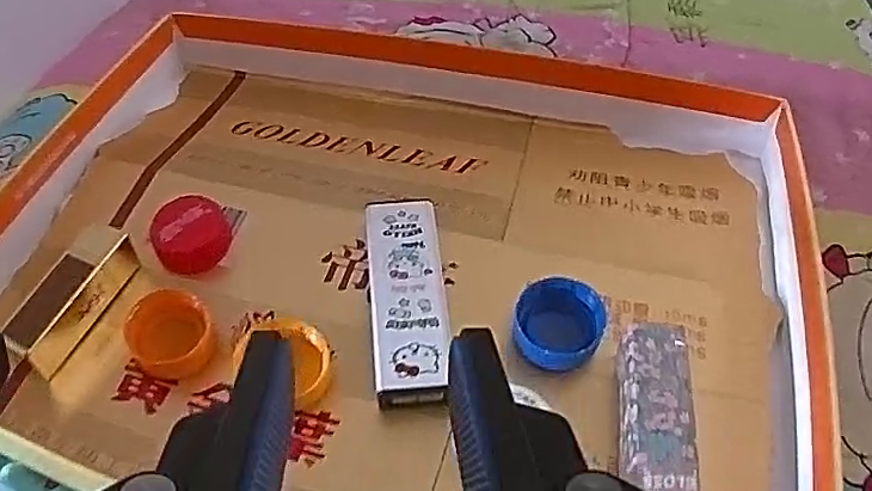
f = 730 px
Which direction, left or right as seen in the image, should the Hello Kitty lighter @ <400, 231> be nudged to get it closer to the red cap @ <189, 231>?
left
In Hebrew reading order, which of the Hello Kitty lighter or the red cap @ <189, 231> would be read last?
the red cap
